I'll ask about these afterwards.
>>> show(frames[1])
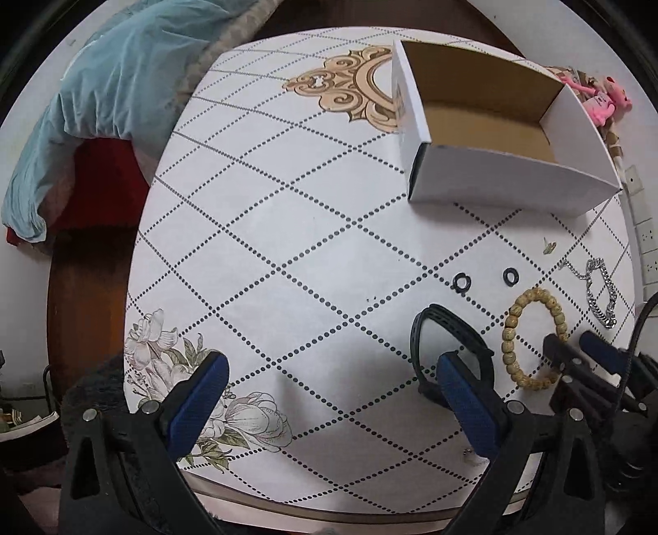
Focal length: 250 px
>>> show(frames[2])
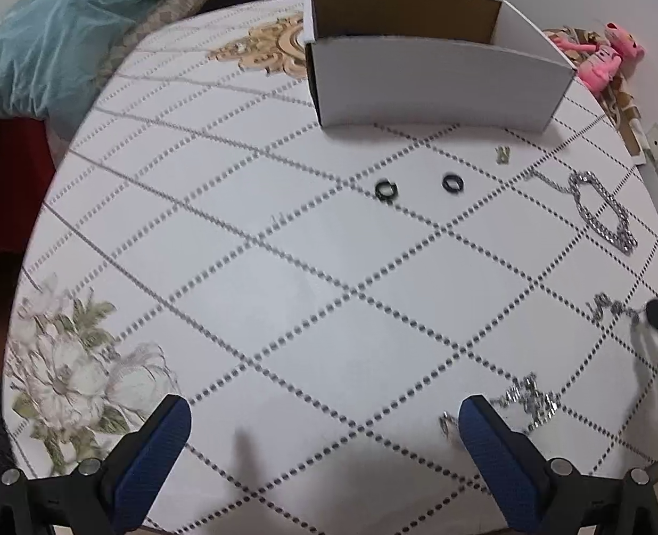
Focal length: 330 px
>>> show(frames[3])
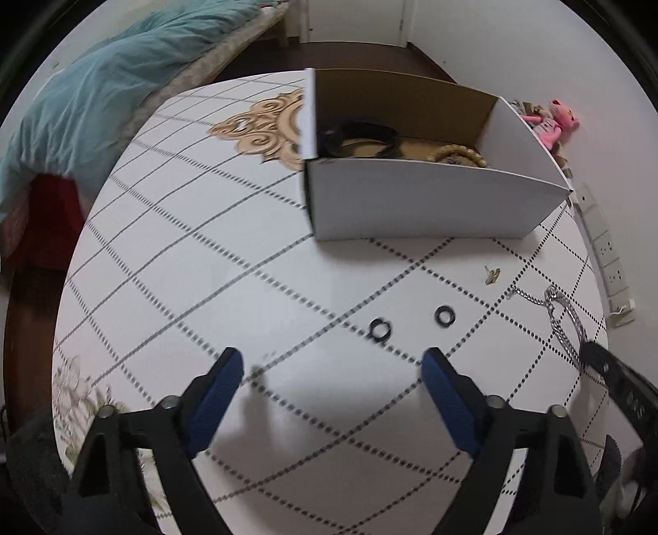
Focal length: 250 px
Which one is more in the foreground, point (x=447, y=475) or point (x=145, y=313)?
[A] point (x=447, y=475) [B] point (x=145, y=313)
A
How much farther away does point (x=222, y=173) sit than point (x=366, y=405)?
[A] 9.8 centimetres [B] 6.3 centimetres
B
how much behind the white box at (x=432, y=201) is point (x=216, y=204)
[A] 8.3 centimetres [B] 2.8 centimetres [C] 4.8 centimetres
C
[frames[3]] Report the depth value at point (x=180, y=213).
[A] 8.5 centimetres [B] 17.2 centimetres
B
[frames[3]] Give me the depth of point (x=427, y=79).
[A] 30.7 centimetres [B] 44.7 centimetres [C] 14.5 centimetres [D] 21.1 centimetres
C
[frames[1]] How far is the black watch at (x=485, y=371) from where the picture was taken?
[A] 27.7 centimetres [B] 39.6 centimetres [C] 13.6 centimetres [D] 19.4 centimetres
C
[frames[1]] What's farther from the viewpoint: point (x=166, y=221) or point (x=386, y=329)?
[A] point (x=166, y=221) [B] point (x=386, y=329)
A
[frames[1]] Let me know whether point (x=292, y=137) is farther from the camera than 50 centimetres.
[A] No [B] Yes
A
